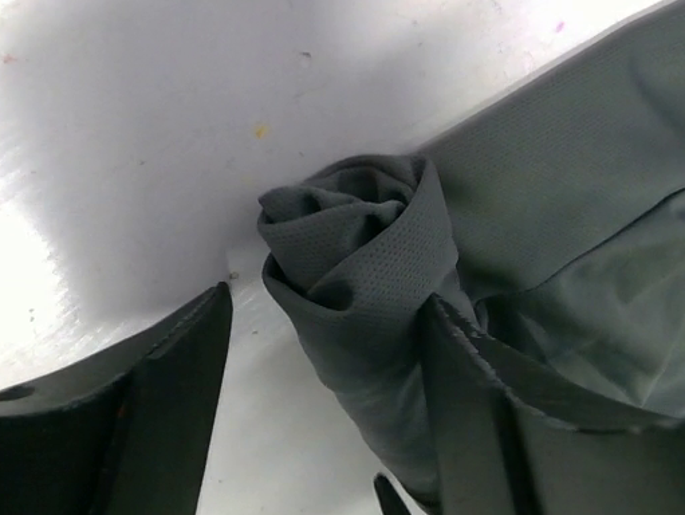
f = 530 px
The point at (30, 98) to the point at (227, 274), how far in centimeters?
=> 6.6 centimetres
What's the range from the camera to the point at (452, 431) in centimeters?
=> 10.3 centimetres
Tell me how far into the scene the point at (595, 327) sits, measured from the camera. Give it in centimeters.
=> 21.4 centimetres
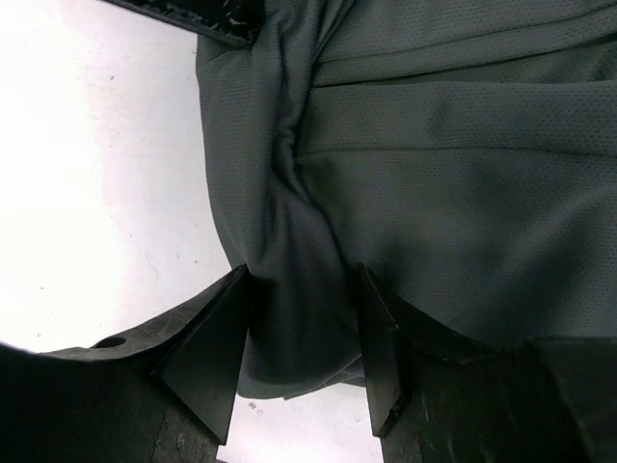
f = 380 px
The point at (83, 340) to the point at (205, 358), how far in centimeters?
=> 16.9 centimetres
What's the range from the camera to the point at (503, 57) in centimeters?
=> 11.3 centimetres
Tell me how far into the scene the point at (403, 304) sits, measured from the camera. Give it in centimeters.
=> 10.3 centimetres
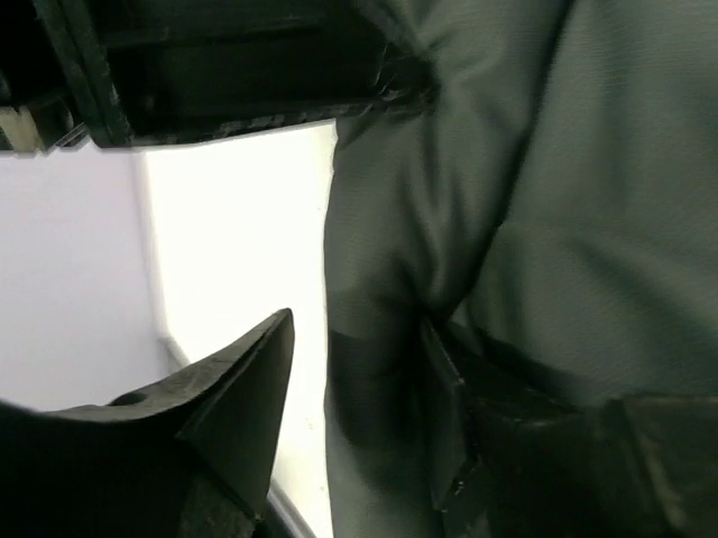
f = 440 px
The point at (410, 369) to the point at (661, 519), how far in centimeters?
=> 10.6 centimetres
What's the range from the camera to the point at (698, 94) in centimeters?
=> 7.3 centimetres
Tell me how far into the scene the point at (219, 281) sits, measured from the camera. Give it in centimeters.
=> 34.6 centimetres
